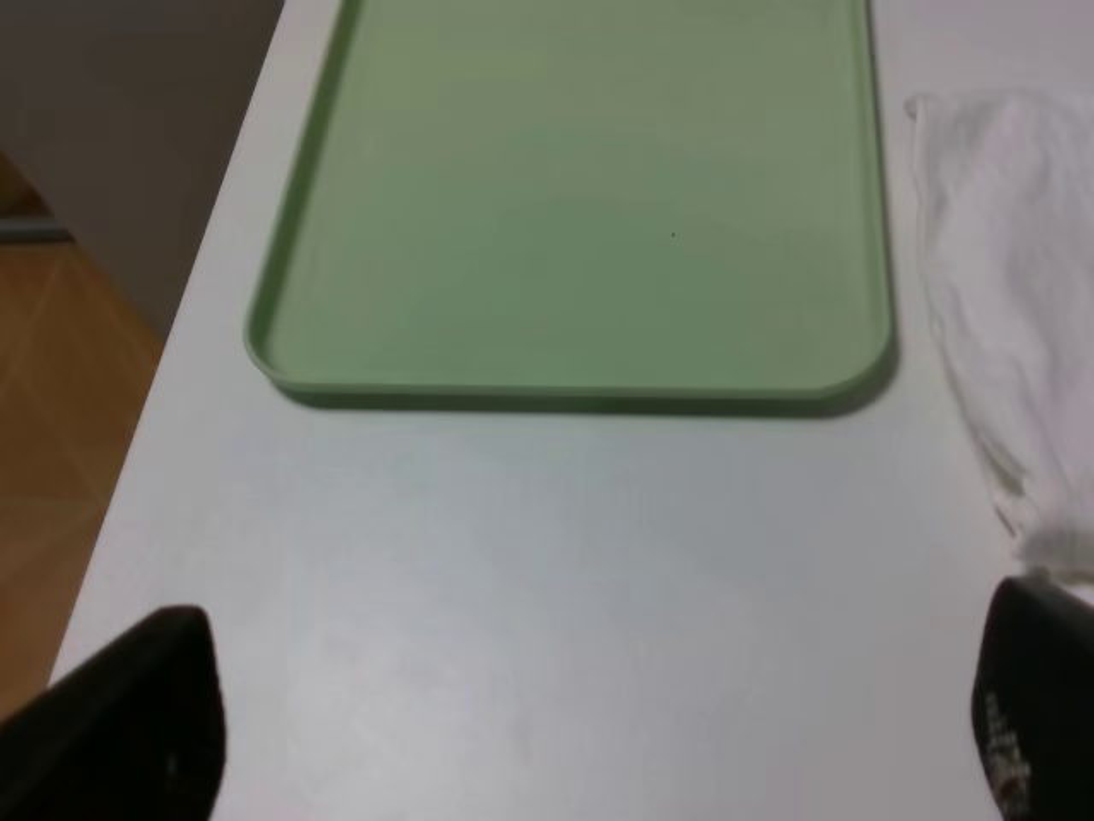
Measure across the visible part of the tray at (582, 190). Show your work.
Real size ≈ 25.5 cm
Edge pixels: (282, 206), (881, 206)
Size in pixels = 881 − 282 = 599 px
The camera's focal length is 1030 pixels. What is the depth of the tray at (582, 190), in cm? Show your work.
Depth = focal length × real size / size in pixels = 1030 × 25.5 / 599 = 43.8 cm
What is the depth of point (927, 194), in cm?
40.5
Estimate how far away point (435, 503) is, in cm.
38.2
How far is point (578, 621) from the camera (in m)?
0.35
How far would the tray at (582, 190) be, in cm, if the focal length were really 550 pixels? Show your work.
Depth = focal length × real size / size in pixels = 550 × 25.5 / 599 = 23.4 cm
